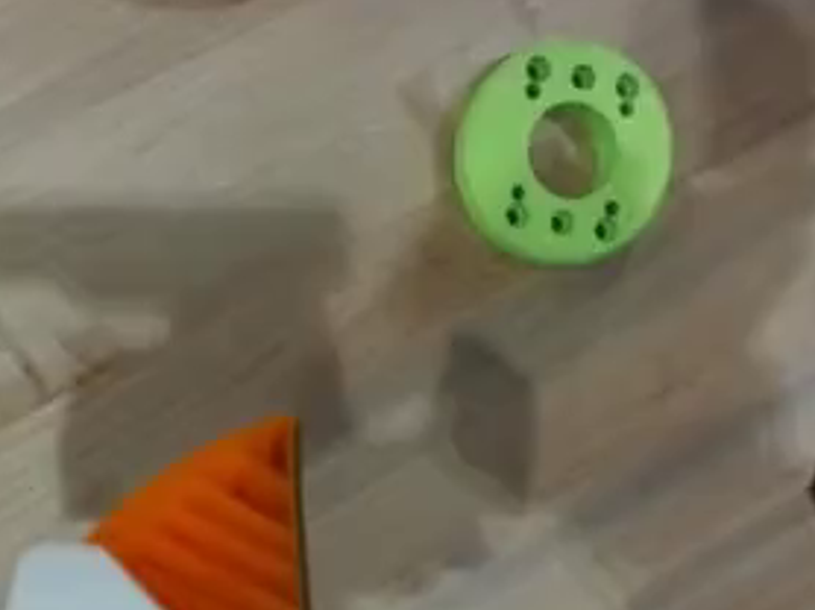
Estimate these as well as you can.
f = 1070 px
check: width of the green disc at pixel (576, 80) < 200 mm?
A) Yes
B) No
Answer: A
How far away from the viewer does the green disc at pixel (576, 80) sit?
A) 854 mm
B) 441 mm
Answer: B
